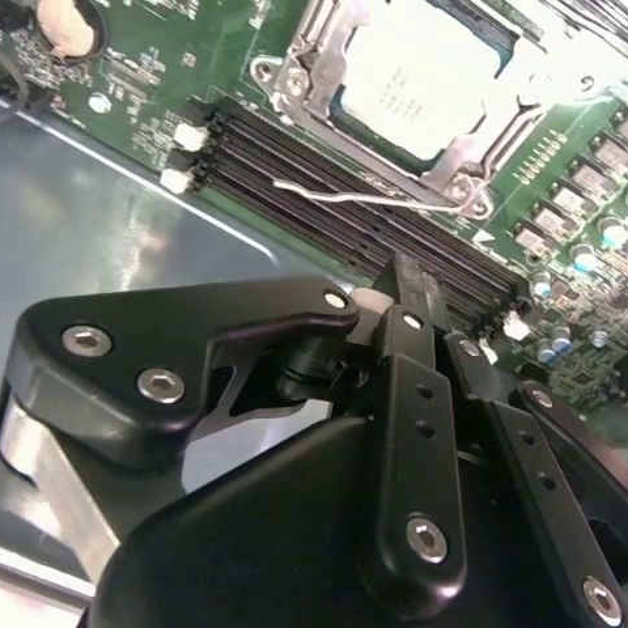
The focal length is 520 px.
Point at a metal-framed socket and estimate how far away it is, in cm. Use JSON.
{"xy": [293, 81], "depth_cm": 18.0}
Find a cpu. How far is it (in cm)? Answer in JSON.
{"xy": [414, 73], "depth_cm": 16.9}
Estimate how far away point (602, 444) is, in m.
0.113
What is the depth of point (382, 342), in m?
0.112
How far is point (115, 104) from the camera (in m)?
0.202
